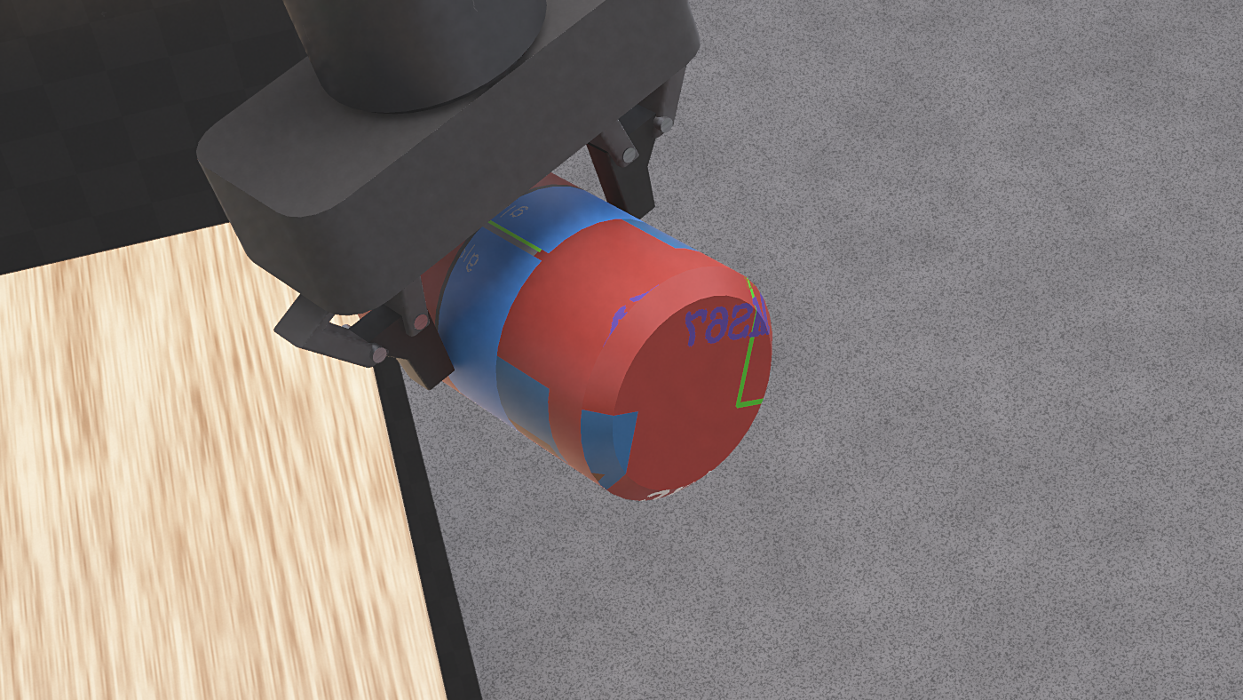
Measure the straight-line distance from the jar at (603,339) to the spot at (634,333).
0.3 inches
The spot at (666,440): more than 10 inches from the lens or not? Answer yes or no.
Yes
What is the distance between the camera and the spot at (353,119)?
23.7 inches
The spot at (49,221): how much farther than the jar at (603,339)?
25.7 inches
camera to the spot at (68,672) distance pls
37.9 inches
